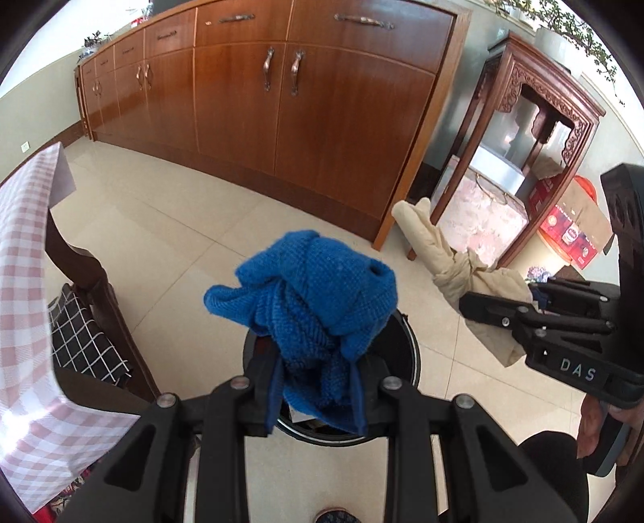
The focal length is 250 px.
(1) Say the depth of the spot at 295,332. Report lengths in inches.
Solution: About 3.5 inches
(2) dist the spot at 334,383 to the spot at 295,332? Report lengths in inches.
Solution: About 1.1 inches
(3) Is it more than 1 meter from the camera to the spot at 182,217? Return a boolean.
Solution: False
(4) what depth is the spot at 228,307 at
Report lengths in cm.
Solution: About 10.9 centimeters
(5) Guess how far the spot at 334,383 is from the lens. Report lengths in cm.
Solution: About 9.3 centimeters
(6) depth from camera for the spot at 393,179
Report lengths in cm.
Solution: About 60.0 centimeters
